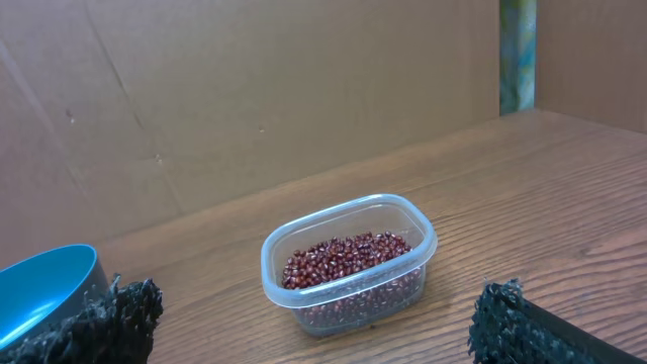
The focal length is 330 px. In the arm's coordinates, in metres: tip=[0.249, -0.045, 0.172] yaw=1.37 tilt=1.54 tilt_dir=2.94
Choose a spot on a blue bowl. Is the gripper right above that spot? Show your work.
Blue bowl: at (45, 283)
Spot straight below the gripper: below the image
Offset right in the image ≈ -0.359 m
Offset up in the image ≈ 0.213 m
Image right, in the arm's axes = (cos(yaw), sin(yaw)) = (cos(1.37), sin(1.37)) = (0.199, 0.980)
Image up, in the arm's axes = (-sin(yaw), cos(yaw)) = (-0.980, 0.199)
Move = offset right · image right + offset up · image up = -0.359 · (0.199, 0.980) + 0.213 · (-0.980, 0.199) = (-0.280, -0.309) m
Goal = tip + move = (0.249, -0.045) + (-0.280, -0.309) = (-0.031, -0.354) m
Distance to move = √((-0.280)² + (-0.309)²) = 0.417 m
Lined up (within 0.02 m)? 0.417 ≥ 0.02, so no
